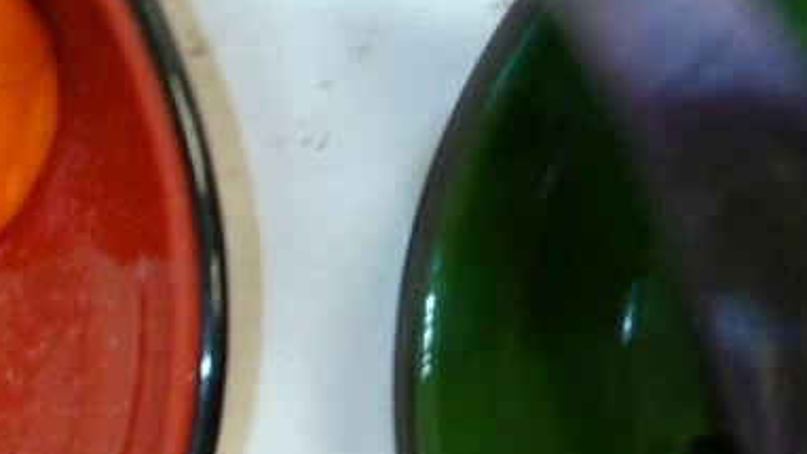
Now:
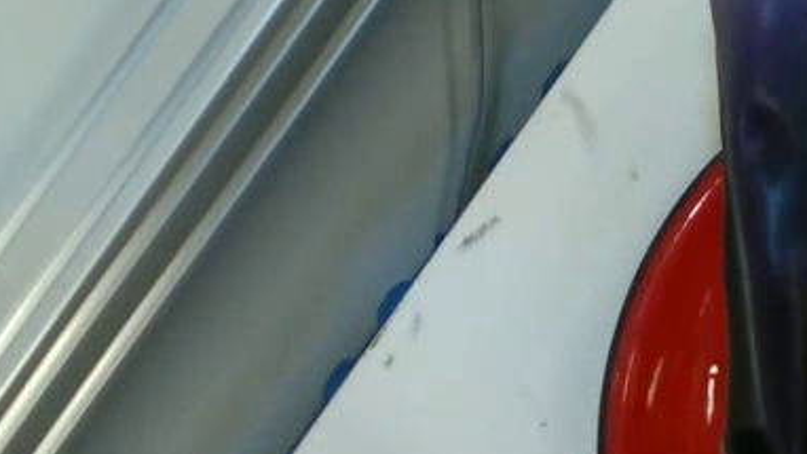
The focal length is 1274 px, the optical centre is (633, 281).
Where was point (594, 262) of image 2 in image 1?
out of view
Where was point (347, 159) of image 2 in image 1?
out of view
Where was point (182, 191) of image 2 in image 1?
out of view
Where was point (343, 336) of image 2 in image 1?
out of view
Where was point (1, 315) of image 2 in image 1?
out of view
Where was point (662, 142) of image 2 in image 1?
out of view
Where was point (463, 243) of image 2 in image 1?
out of view
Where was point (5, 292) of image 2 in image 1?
out of view
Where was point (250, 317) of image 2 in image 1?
out of view
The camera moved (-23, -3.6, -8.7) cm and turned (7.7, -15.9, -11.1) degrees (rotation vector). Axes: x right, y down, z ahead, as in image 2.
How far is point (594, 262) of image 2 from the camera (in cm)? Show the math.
Same point in image 1: out of view, so can't triangulate
Depth ≈ 43.5 cm
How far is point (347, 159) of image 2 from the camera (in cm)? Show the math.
Same point in image 1: out of view, so can't triangulate
Depth ≈ 68.7 cm
